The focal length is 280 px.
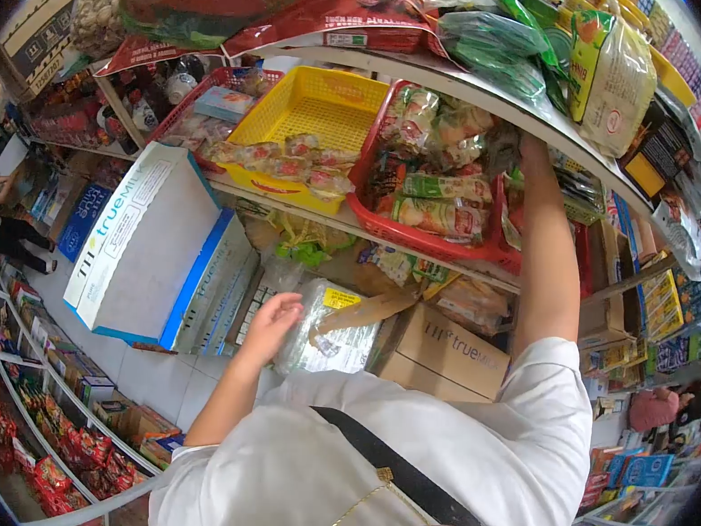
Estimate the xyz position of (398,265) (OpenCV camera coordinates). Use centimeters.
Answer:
(15.0, 0.8, 86.6)

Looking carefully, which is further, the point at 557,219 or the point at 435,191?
the point at 435,191

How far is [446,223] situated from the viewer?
450mm

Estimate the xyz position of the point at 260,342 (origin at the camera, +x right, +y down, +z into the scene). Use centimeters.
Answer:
(-12.7, 11.5, 37.0)

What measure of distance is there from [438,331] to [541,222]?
21.91 inches

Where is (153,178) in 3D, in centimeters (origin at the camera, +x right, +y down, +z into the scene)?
(-38.1, -16.0, 41.4)

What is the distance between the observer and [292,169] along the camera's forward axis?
395 mm

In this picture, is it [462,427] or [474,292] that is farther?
[474,292]

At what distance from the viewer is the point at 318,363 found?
67.6 cm

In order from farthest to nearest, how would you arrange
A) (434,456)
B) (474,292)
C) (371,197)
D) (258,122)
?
(474,292) → (258,122) → (371,197) → (434,456)

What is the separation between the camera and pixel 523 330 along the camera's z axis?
29.1 cm

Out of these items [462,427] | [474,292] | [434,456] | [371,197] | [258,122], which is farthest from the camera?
[474,292]

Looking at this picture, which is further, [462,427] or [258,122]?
[258,122]

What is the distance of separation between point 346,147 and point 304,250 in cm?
32.4

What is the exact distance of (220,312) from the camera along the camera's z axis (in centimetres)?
81.7

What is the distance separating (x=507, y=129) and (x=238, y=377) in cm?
55.2

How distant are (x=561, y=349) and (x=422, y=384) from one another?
0.534 meters

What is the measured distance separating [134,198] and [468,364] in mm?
962

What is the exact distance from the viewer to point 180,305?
22.87 inches

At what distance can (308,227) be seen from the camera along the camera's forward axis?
80.6 cm

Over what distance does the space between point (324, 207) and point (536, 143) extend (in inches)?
16.13

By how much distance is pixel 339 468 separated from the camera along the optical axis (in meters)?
0.170

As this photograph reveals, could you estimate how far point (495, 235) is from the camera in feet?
1.530
